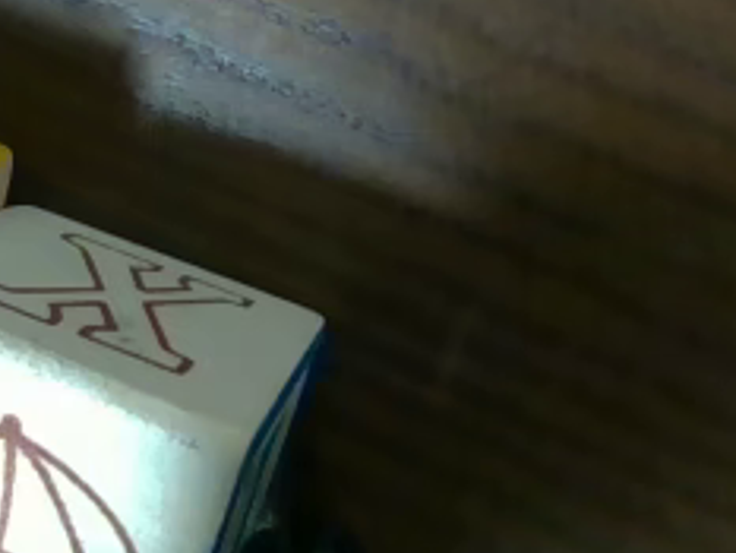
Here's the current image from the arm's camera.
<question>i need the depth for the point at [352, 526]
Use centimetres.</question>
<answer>Around 9.7 cm</answer>
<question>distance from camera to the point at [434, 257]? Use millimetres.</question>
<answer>Around 90 mm</answer>
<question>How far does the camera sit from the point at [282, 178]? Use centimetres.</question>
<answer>Around 8.9 cm</answer>
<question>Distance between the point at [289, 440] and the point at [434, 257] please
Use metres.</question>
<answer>Around 0.021 m</answer>
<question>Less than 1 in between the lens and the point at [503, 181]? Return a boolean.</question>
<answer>False</answer>
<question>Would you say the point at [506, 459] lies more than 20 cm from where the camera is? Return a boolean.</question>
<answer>False</answer>
